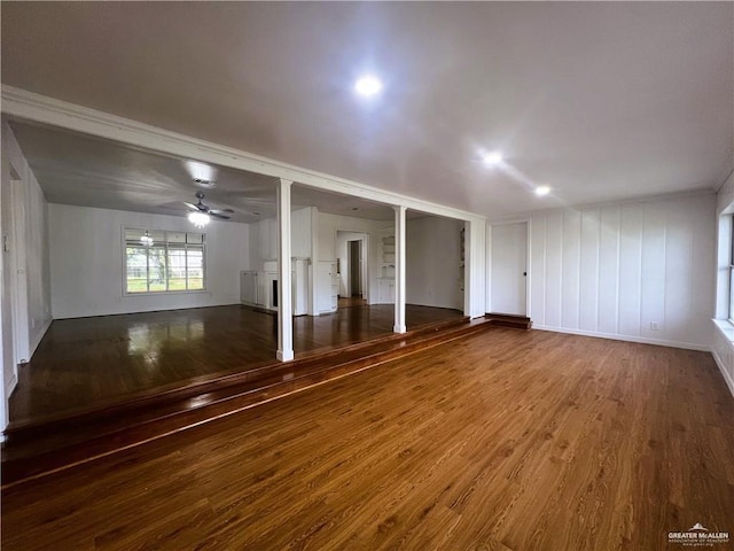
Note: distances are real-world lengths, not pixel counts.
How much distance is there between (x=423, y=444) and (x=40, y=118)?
11.8 ft

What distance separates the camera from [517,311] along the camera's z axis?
6.72 m

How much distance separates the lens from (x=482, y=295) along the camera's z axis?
7.05 meters

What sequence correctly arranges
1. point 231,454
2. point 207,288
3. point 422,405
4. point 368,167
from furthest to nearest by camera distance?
1. point 207,288
2. point 368,167
3. point 422,405
4. point 231,454

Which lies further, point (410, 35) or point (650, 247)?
point (650, 247)

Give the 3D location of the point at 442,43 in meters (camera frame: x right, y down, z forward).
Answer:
(0.39, -1.22, 1.56)

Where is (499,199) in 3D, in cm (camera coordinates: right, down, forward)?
(231, -133, 520)

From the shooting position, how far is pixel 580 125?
2479 mm

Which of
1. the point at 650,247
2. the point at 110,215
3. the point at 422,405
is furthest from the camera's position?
the point at 110,215

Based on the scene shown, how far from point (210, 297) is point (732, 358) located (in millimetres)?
9624

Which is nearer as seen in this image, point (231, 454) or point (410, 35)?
point (410, 35)

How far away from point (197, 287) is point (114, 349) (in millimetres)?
4194

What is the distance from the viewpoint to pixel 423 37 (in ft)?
5.01

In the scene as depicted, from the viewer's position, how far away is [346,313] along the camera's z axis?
274 inches

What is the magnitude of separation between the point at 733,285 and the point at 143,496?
6.76 m

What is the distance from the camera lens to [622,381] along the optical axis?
344cm

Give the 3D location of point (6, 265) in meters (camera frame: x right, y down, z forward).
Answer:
(-2.87, -0.08, 2.38)

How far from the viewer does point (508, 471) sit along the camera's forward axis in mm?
1926

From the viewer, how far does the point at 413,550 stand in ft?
4.50

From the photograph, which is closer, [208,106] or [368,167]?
[208,106]

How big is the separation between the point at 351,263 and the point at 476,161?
793 centimetres

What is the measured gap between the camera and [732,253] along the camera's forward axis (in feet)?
13.6

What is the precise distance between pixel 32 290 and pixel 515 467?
606 cm
